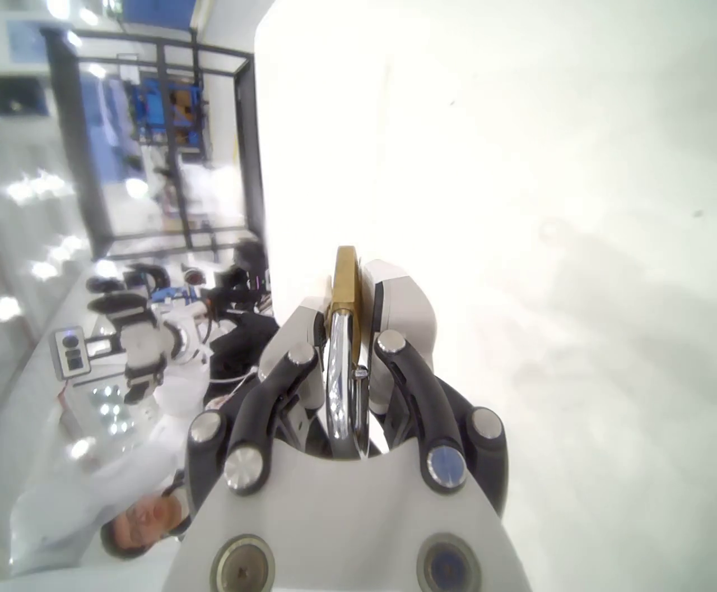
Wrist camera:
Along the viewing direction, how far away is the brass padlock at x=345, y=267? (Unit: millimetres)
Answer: Somewhere near 106 mm.
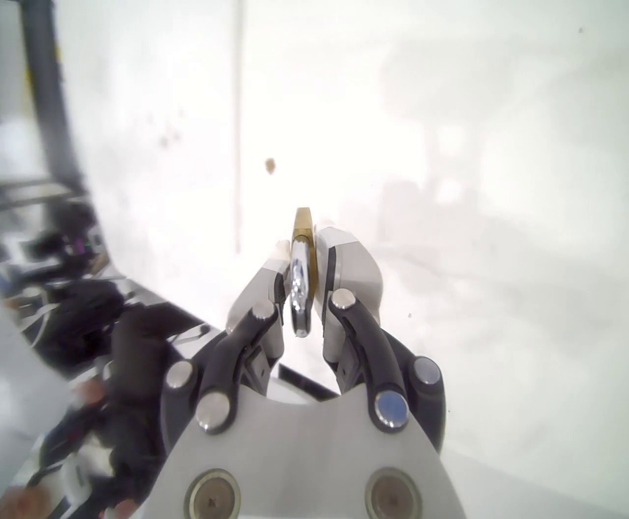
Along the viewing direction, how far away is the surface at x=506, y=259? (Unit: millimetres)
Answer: Somewhere near 150 mm.
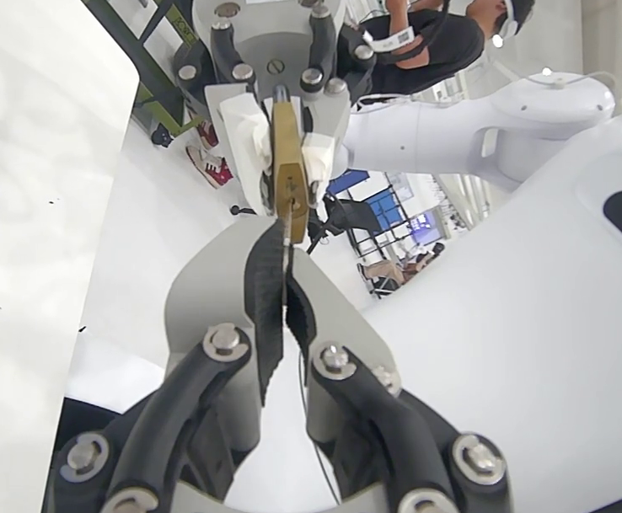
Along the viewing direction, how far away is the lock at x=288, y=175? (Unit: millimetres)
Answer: Somewhere near 138 mm.
